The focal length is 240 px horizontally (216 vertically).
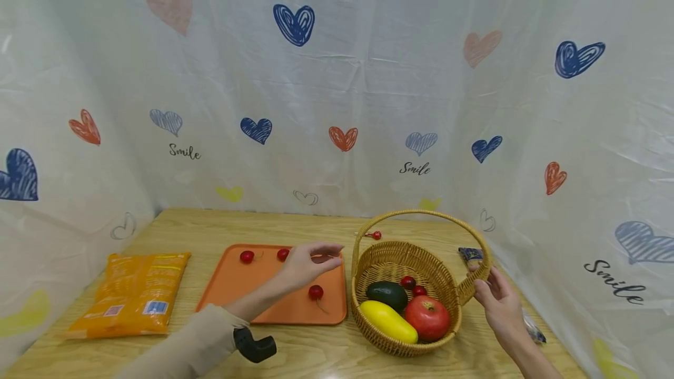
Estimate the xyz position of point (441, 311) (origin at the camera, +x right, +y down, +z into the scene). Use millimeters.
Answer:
(196, 260, 469)

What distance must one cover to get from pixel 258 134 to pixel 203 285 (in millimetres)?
405

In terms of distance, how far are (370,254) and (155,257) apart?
493 millimetres

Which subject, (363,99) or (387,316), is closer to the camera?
(387,316)

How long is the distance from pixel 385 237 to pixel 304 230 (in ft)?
0.813

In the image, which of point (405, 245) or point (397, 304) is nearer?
point (397, 304)

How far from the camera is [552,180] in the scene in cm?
55.0

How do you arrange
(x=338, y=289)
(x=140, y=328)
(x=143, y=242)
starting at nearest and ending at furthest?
(x=140, y=328) → (x=338, y=289) → (x=143, y=242)

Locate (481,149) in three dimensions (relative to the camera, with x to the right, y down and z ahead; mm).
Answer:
(382, -119, 659)

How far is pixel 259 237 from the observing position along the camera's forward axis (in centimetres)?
68.2

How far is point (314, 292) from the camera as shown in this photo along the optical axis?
1.792ft

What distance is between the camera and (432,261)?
60.7 cm

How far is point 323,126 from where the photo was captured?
584 mm

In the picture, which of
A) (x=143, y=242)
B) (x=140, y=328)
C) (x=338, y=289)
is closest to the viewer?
(x=140, y=328)

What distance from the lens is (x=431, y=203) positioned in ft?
2.568

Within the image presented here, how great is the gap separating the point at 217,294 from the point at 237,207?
0.327 metres

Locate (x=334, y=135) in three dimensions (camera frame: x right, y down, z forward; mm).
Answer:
(-11, -147, 598)

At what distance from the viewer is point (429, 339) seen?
1.496 ft

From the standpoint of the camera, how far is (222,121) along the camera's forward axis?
0.577 m

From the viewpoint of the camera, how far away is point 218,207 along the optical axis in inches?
30.28

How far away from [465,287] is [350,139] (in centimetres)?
43.6

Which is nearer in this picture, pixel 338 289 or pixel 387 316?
pixel 387 316

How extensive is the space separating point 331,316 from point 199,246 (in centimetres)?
38.8
